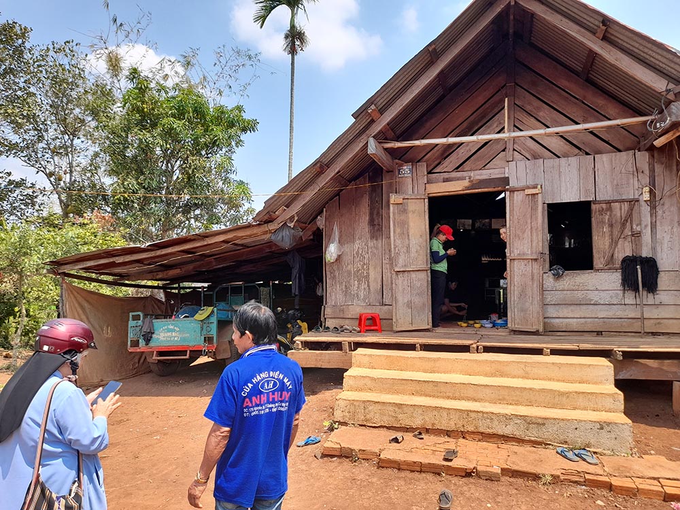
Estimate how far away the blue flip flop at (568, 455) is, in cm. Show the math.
Edges: (556, 448), (579, 460)
Real span ≈ 27.1 cm
Span in pixels = √((579 - 556)² + (460 - 448)²) = 26 px
Focal length ≈ 430 px
Depth = focal length · real span / span in pixels = 430 · 27.1 / 26 = 448.2 cm
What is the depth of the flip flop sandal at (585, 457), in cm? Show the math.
Edges: (574, 450), (598, 463)
Real span ≈ 27.8 cm
Span in pixels = √((598 - 574)² + (463 - 450)²) = 27 px
Depth = focal length · real span / span in pixels = 430 · 27.8 / 27 = 442.7 cm
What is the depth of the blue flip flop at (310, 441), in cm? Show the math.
Edges: (297, 443), (321, 438)
Real span ≈ 30.5 cm
Span in pixels = √((321 - 297)² + (443 - 438)²) = 25 px
Depth = focal length · real span / span in pixels = 430 · 30.5 / 25 = 524.6 cm
